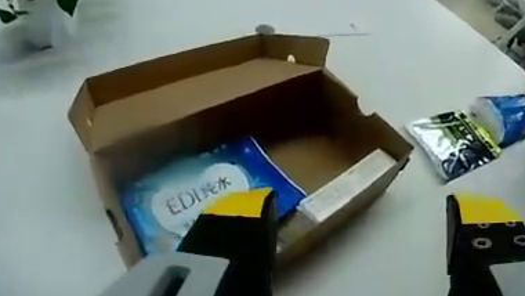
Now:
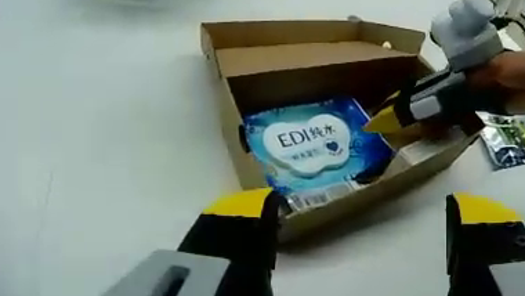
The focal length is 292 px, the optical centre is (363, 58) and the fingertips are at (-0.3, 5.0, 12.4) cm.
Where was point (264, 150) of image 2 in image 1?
[154, 220]
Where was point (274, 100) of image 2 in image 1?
[162, 157]
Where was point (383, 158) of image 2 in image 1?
[293, 206]
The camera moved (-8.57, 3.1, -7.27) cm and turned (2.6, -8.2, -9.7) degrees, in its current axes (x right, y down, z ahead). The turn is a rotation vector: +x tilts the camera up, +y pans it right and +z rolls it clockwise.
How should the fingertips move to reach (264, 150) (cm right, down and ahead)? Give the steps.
Same point in image 1: (154, 220)
Lens distortion: too large to triangulate
Depth ~ 28.3 cm
Right of the camera ~ -10.3 cm
Down from the camera ~ 9.5 cm
From the fingertips = (right, down, depth) - fingertips = (-10.3, 9.5, 28.3) - (-0.3, 5.0, 12.4) = (-10.0, 4.5, 15.9) cm
Between the fingers? no
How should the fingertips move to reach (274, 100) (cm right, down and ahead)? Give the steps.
Same point in image 1: (162, 157)
Lens distortion: too large to triangulate
Depth ~ 32.5 cm
Right of the camera ~ -10.3 cm
Down from the camera ~ 4.8 cm
From the fingertips = (right, down, depth) - fingertips = (-10.3, 4.8, 32.5) - (-0.3, 5.0, 12.4) = (-10.0, -0.2, 20.1) cm
Between the fingers? no
